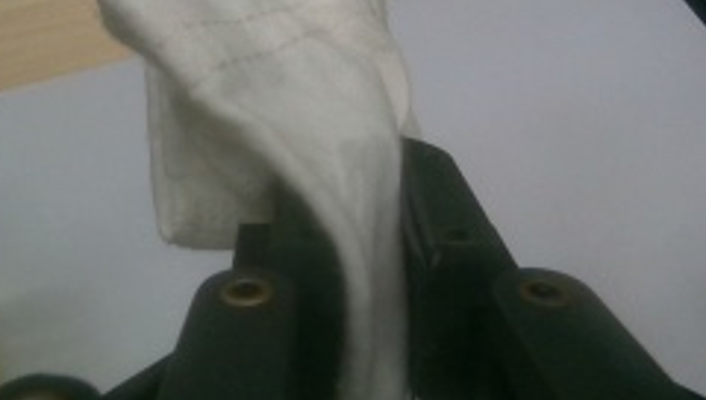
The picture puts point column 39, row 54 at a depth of 43.1 centimeters.
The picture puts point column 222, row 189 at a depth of 9.8 centimeters.
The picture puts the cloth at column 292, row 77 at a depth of 8.9 centimeters.
